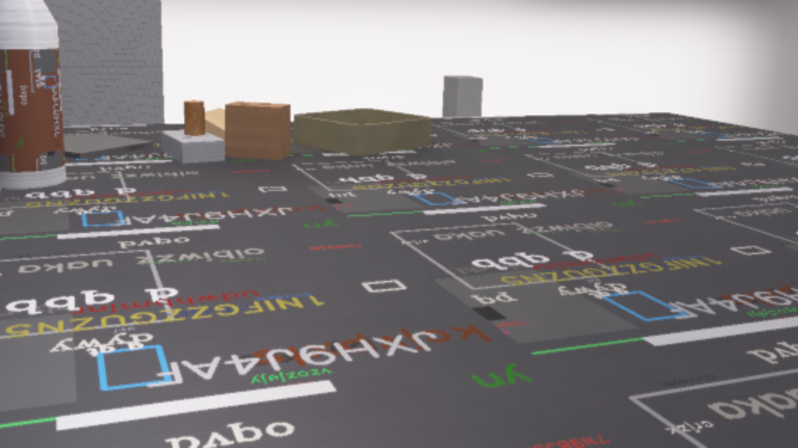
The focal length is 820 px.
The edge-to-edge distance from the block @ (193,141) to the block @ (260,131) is 0.4 in.
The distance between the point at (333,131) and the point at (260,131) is 3.9 in.
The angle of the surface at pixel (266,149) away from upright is 0°.
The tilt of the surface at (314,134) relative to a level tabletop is 90°.
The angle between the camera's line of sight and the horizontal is 15°.
